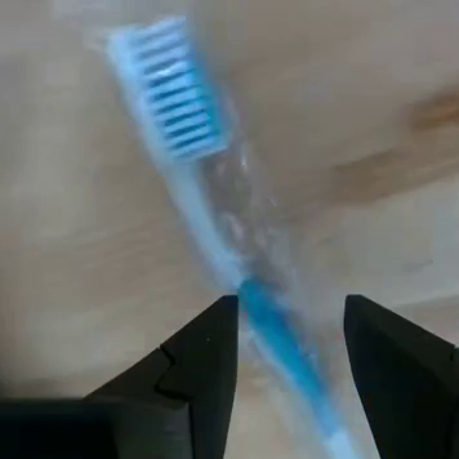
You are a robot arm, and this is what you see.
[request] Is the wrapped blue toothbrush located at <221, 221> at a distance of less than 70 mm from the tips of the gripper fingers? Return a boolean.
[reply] True
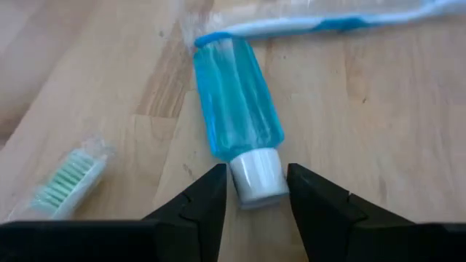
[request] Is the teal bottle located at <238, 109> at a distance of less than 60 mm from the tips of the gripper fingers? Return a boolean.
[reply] True
